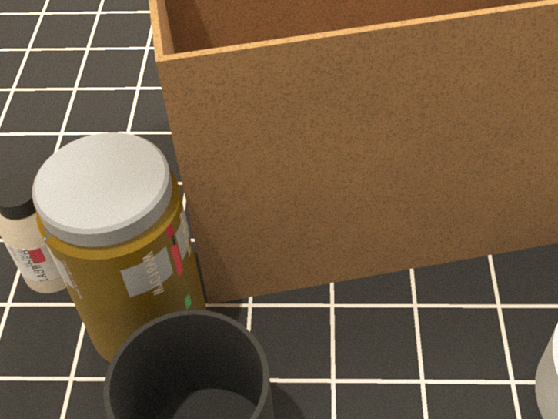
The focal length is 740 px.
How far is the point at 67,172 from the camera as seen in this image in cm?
41.4

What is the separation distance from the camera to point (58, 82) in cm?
70.0

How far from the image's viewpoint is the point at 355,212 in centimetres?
48.5

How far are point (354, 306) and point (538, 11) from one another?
0.781 ft

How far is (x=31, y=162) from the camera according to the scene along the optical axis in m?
0.634

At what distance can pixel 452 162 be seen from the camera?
46.3 centimetres

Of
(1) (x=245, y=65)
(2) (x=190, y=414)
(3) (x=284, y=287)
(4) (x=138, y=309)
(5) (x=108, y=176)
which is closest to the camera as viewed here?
(1) (x=245, y=65)

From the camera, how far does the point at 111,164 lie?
41.6 centimetres

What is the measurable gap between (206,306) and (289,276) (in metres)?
0.064

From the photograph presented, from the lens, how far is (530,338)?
1.659ft

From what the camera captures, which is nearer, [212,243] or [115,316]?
[115,316]

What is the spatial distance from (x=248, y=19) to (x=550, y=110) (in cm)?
25.5

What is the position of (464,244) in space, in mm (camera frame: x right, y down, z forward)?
(134, 25, 535)

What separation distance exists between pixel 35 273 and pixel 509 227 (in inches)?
13.34

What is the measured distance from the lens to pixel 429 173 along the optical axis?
46.8 cm

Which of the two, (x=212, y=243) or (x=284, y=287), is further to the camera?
(x=284, y=287)

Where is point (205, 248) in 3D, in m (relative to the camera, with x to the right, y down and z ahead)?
(-0.048, 0.025, 0.485)

